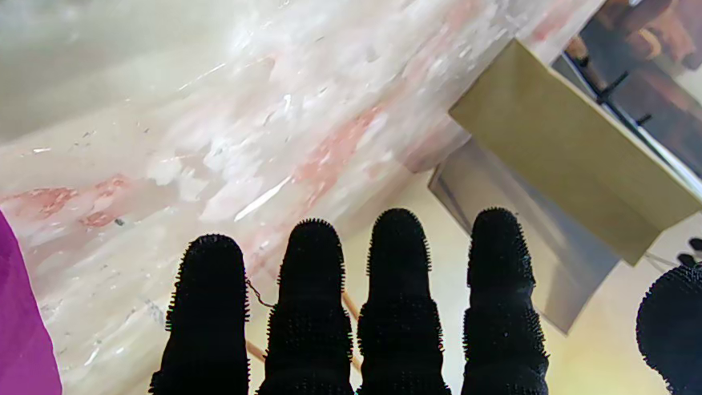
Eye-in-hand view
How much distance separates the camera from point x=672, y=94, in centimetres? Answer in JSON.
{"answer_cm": 137.1}
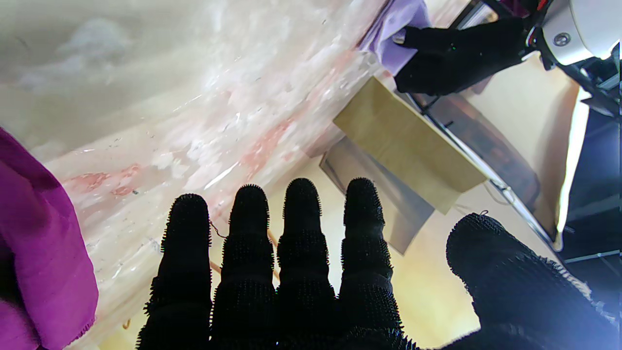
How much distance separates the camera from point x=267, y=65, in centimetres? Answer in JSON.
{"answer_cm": 18.1}
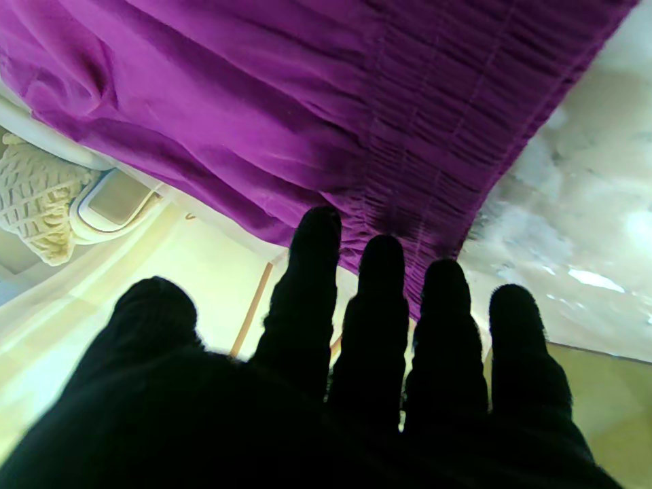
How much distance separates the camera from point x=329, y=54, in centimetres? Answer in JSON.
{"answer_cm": 9.6}
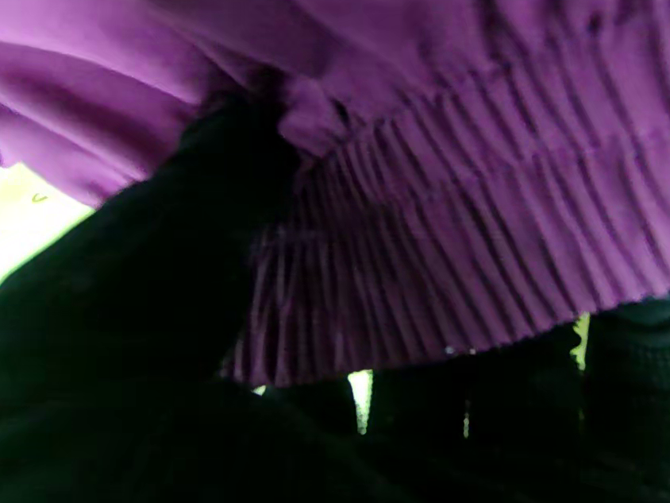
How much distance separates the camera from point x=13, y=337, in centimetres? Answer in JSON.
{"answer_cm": 6.0}
